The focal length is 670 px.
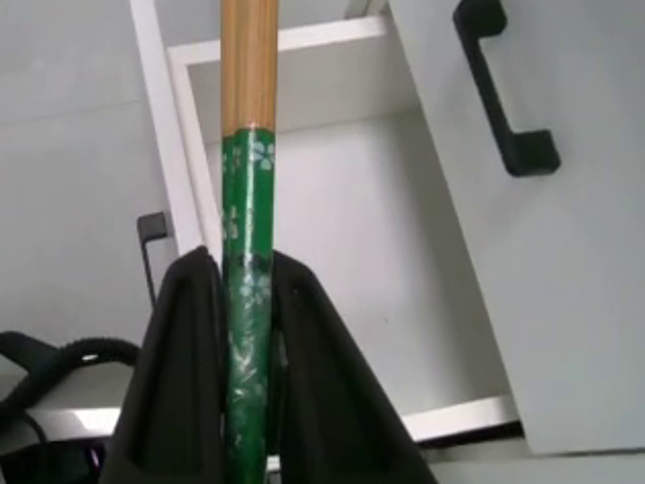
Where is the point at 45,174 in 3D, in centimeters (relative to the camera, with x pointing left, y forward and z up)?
(41.8, 95.8, 10.4)

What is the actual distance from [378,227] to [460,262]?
78mm

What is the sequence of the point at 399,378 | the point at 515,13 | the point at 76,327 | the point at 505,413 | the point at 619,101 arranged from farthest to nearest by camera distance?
the point at 76,327
the point at 399,378
the point at 505,413
the point at 515,13
the point at 619,101

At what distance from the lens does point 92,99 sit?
3.303ft

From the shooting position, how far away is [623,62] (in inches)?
12.01

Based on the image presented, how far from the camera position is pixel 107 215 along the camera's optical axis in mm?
950

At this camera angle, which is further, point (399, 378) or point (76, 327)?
point (76, 327)

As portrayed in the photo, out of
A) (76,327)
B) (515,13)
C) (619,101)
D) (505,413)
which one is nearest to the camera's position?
(619,101)

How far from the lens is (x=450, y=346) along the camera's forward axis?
0.599 meters

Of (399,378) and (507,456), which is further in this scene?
(399,378)

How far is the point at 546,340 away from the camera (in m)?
0.389

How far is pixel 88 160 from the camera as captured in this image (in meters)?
0.974

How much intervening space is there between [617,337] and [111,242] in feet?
2.455

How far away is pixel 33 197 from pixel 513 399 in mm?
754

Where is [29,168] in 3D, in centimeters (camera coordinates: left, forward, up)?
(44.5, 95.8, 11.4)

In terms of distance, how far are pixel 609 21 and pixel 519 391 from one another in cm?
21.4

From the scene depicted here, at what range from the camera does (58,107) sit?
0.996 meters

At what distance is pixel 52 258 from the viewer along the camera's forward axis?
3.010 ft

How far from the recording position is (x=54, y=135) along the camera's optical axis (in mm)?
980

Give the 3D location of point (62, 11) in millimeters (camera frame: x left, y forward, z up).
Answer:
(424, 1051, 378)

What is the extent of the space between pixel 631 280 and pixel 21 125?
91.2 cm

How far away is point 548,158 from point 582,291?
0.067 m

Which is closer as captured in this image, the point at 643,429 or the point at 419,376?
the point at 643,429
